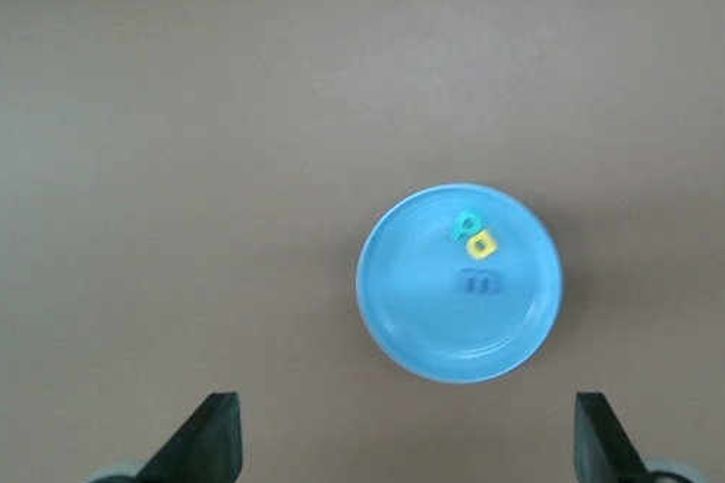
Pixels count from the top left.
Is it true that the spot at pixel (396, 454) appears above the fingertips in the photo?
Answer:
no
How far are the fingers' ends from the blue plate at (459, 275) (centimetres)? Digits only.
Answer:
40.3
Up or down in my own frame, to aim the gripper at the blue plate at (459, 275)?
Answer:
down
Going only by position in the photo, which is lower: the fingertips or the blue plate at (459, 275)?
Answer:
the fingertips
